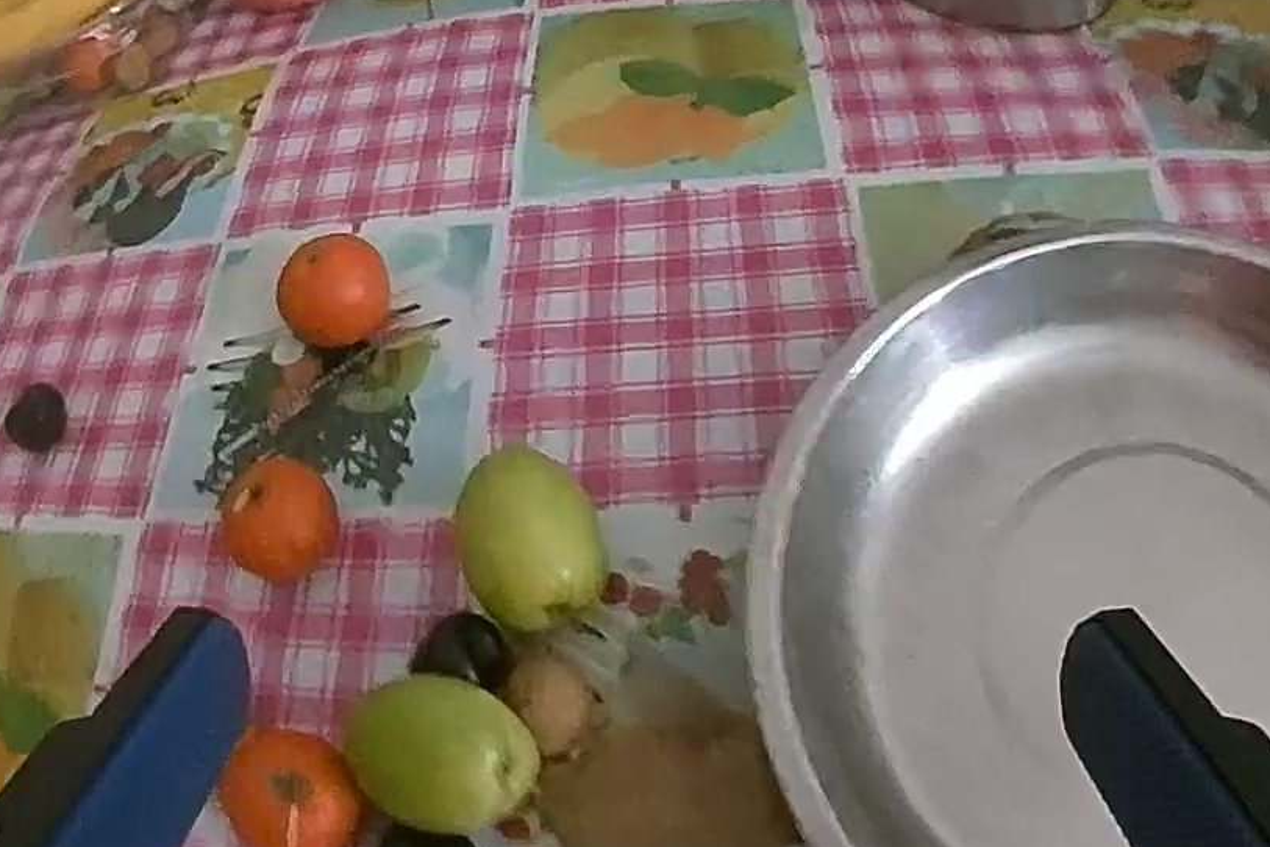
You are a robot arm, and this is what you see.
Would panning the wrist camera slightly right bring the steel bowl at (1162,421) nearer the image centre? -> yes
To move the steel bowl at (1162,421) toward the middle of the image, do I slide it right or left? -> left
